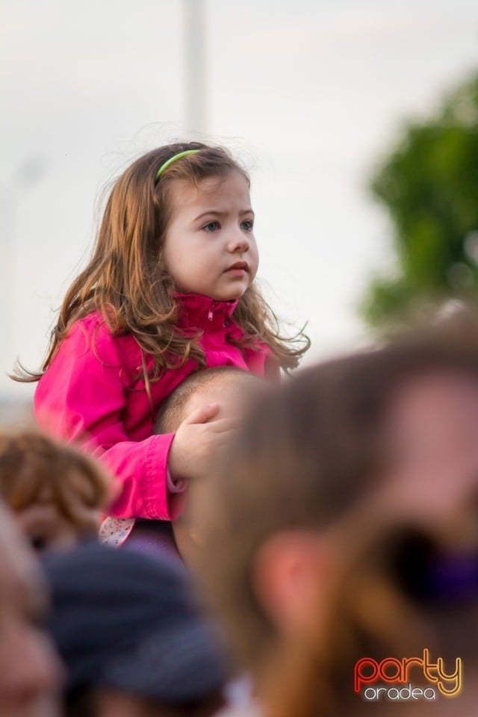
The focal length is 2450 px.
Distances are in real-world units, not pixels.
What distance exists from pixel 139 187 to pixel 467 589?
5.68 m

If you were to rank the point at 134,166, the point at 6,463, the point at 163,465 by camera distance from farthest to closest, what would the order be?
the point at 134,166, the point at 163,465, the point at 6,463

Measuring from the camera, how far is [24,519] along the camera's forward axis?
4145mm

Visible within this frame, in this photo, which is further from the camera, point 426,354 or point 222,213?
point 222,213

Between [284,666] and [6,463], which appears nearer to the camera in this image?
[284,666]

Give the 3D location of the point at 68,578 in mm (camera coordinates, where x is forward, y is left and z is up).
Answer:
(3146, 219, -282)

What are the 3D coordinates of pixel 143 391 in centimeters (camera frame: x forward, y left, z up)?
(687, 27, -9)

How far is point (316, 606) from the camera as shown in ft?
6.22

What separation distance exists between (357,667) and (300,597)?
0.30ft

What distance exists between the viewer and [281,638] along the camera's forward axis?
6.64ft

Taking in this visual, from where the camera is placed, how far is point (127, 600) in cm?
308

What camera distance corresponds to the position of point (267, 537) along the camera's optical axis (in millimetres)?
1948

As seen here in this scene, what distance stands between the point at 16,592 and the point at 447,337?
564 millimetres

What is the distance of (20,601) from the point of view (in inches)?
93.8

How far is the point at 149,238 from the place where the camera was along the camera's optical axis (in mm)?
7328

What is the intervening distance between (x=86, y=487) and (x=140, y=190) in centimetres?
330

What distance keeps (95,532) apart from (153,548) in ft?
6.59

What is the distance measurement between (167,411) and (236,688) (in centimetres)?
375

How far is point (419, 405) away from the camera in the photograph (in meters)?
1.93

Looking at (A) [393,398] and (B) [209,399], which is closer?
(A) [393,398]

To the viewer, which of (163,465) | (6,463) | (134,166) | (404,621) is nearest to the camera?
(404,621)

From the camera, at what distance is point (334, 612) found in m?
1.88

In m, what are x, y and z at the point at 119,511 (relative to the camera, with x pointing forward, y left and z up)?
(6.51, 0.32, -0.41)
